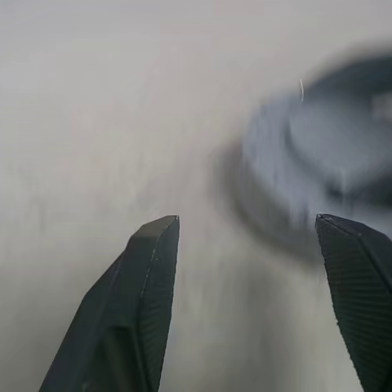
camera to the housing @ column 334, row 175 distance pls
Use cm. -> 12.1 cm
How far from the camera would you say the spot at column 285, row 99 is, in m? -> 0.158 m
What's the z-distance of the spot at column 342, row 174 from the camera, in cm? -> 12.1 cm
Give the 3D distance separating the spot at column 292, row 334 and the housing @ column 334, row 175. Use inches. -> 2.4 in
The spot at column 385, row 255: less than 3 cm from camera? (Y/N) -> N
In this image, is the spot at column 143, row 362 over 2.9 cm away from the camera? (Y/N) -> Y
